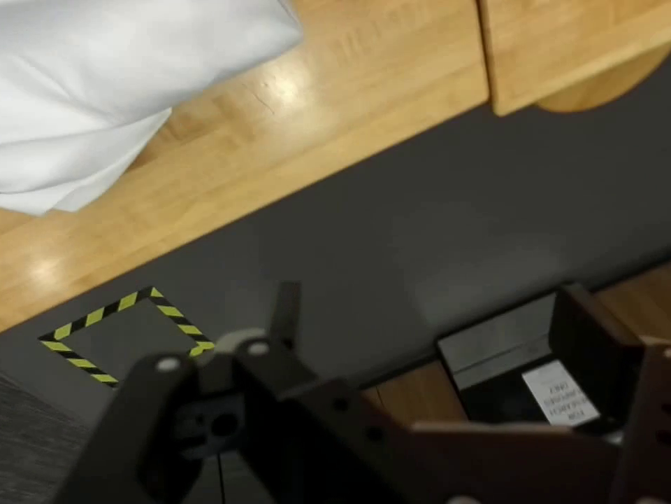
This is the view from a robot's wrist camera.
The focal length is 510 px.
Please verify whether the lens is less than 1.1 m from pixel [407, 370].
no
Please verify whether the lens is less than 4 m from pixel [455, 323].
yes
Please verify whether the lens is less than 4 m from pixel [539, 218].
yes
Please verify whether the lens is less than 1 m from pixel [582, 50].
yes
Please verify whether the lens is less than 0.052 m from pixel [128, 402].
no
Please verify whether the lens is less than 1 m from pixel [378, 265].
no
